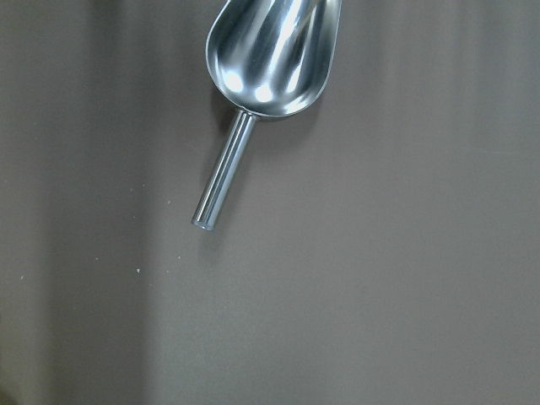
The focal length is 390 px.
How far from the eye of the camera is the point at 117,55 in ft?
1.076

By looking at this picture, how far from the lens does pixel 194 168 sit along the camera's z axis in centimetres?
34.1

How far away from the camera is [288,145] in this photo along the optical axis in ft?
1.140

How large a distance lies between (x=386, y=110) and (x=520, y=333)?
26.0 cm

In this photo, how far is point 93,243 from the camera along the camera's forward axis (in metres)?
0.338

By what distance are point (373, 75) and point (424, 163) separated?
0.307 ft

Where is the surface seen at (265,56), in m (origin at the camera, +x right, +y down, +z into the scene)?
(-0.005, -0.117, 0.315)

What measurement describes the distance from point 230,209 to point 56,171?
0.492 ft

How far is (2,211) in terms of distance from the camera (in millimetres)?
328

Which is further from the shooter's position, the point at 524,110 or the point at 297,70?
the point at 524,110

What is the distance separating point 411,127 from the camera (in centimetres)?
35.8

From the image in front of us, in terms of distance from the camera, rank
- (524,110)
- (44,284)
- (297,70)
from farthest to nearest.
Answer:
(524,110) > (44,284) > (297,70)

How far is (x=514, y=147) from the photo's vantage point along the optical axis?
14.59 inches

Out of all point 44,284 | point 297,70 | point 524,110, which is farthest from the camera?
point 524,110

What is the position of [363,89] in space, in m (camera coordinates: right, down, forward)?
(0.083, -0.101, 0.351)

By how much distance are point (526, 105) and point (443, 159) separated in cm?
9.7

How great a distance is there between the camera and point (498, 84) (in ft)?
1.195

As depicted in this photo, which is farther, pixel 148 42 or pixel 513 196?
pixel 513 196

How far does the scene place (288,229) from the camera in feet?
1.162

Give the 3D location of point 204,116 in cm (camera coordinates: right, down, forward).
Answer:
(-5.8, -7.3, 33.9)

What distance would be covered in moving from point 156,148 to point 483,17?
1.051 feet

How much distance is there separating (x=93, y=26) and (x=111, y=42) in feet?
0.064

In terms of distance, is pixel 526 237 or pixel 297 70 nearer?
pixel 297 70
